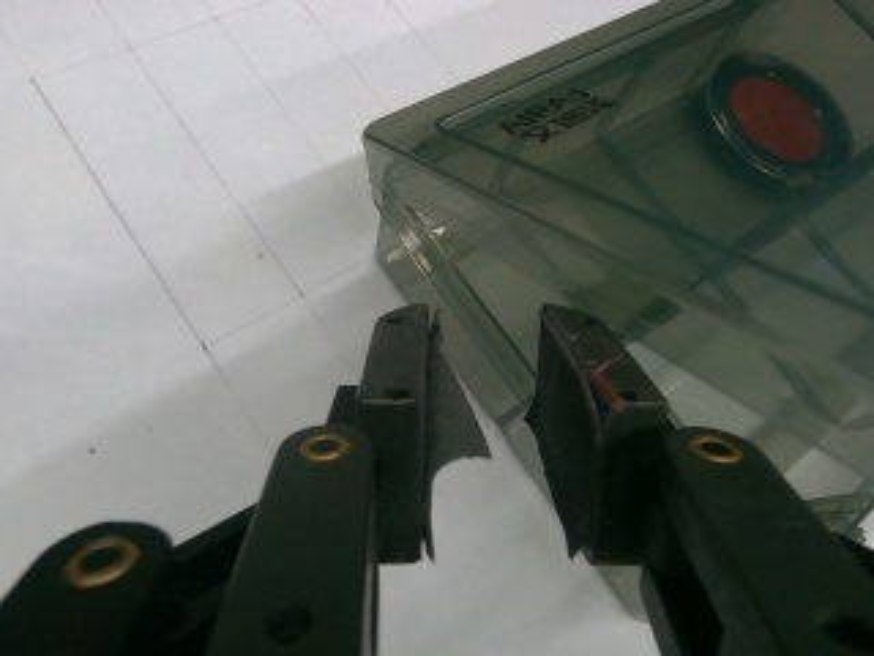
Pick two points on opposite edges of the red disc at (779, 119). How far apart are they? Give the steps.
True size: about 3.9 cm
Endpoints: (733, 85), (821, 151)
Apparent size = sqrt((821 - 733)^2 + (151 - 85)^2) = 110 px
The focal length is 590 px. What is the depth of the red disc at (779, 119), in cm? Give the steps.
Depth = focal length * true size / apparent size = 590 * 3.9 / 110 = 20.9 cm
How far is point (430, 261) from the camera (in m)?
0.13
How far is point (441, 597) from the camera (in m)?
0.15
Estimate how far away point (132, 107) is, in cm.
18.1
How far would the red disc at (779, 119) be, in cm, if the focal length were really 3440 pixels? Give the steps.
Depth = focal length * true size / apparent size = 3440 * 3.9 / 110 = 122.0 cm
